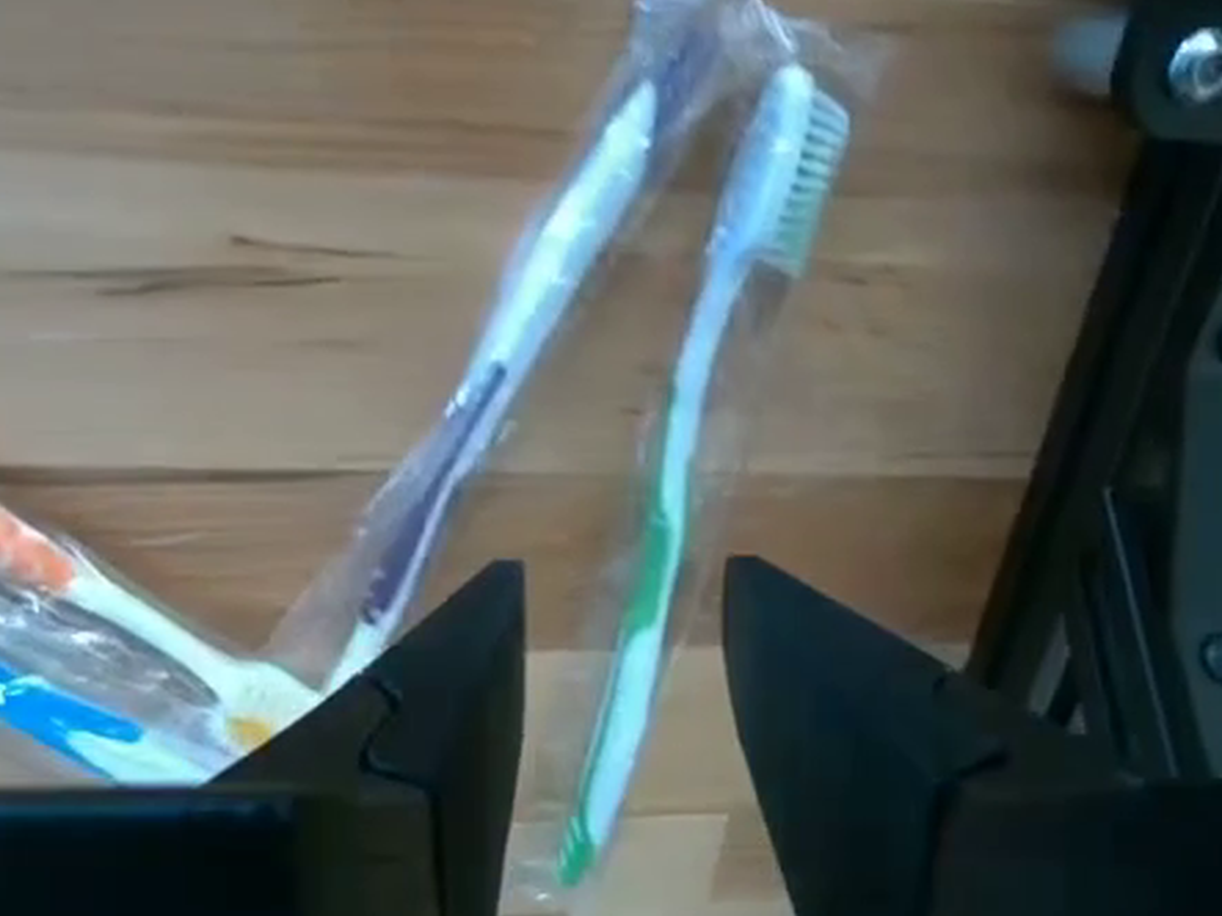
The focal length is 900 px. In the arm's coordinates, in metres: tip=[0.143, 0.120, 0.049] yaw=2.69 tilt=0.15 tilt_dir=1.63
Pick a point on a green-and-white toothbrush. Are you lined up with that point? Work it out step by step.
Green-and-white toothbrush: at (677, 464)
Where the gripper would land: (585, 369)
Gap right in the image ~ 0.019 m
Gap up in the image ~ -0.020 m
Image right, in the arm's axes = (cos(yaw), sin(yaw)) = (cos(2.69), sin(2.69)) = (-0.900, 0.436)
Image up, in the arm's axes = (-sin(yaw), cos(yaw)) = (-0.436, -0.900)
Move = gap right * image right + gap up * image up = 0.019 * (-0.900, 0.436) + (-0.020) * (-0.436, -0.900) = (-0.008, 0.026) m
New position = tip + move = (0.143, 0.120) + (-0.008, 0.026) = (0.135, 0.146) m
Distance to move = sqrt((-0.008)**2 + 0.026**2) = 0.027 m
Lined up (within 0.02 m)? 0.027 >= 0.02, so no
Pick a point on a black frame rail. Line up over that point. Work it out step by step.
Black frame rail: at (1198, 495)
Where the gripper would land: (585, 369)
Gap right in the image ~ 0.108 m
Gap up in the image ~ -0.016 m
Image right, in the arm's axes = (cos(yaw), sin(yaw)) = (cos(2.69), sin(2.69)) = (-0.900, 0.436)
Image up, in the arm's axes = (-sin(yaw), cos(yaw)) = (-0.436, -0.900)
Move = gap right * image right + gap up * image up = 0.108 * (-0.900, 0.436) + (-0.016) * (-0.436, -0.900) = (-0.090, 0.061) m
New position = tip + move = (0.143, 0.120) + (-0.090, 0.061) = (0.053, 0.181) m
Distance to move = sqrt((-0.090)**2 + 0.061**2) = 0.109 m
Lined up before the move (within 0.02 m)? 0.109 >= 0.02, so no
